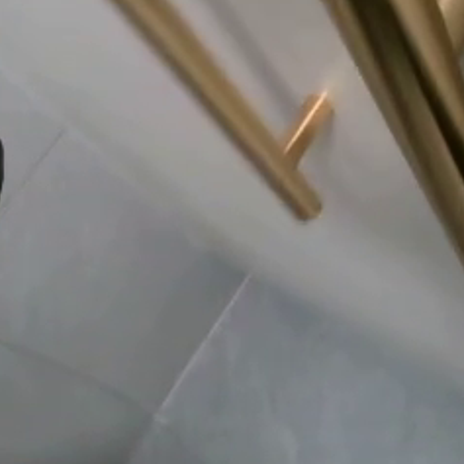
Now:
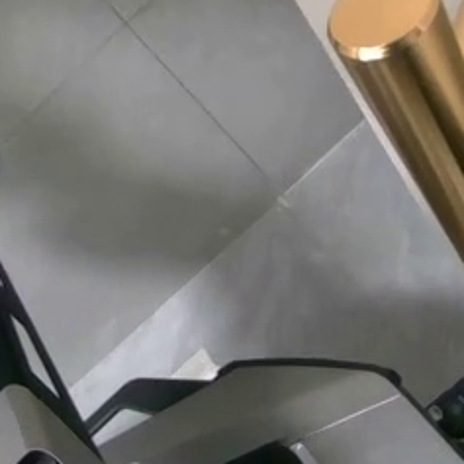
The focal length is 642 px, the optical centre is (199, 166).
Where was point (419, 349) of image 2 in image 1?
out of view
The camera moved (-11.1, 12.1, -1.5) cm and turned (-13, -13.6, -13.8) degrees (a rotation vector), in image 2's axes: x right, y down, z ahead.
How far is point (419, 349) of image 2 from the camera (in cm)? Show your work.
Match in image 1: out of view, so can't triangulate
Depth by eye ≈ 74.8 cm
